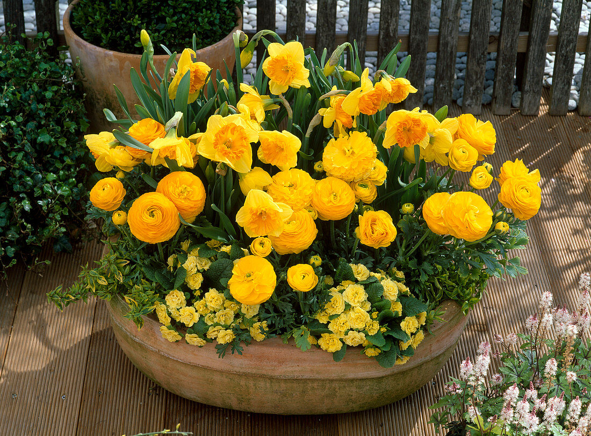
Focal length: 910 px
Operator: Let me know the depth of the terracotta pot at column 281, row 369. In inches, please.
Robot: Depth: 53.5 in.
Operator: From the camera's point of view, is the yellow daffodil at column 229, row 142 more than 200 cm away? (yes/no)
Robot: No.
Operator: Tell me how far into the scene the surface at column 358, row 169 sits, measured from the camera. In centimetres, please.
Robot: I'd say 126.1 cm.
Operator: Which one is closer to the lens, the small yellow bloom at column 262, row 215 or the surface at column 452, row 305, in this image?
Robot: Should be the small yellow bloom at column 262, row 215.
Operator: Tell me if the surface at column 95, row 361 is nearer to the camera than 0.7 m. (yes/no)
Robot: No.
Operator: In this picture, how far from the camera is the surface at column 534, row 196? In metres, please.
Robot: Depth: 1.259 m.
